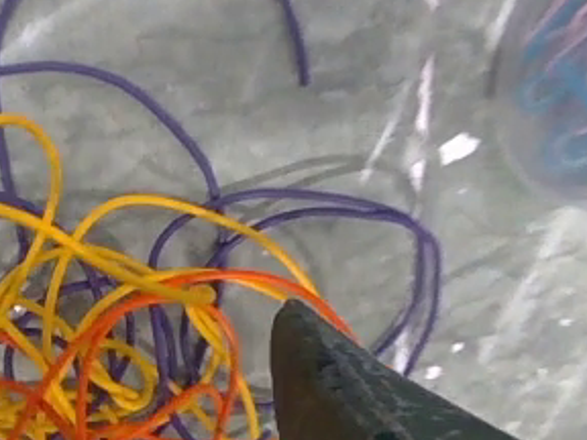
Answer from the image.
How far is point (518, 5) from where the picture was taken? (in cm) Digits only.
19.9
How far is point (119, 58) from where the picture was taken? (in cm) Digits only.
17.8
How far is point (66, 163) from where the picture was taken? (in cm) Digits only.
18.3
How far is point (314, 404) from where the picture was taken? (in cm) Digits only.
11.5
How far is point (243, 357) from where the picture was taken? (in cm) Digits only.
21.6
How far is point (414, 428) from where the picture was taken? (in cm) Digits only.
9.2
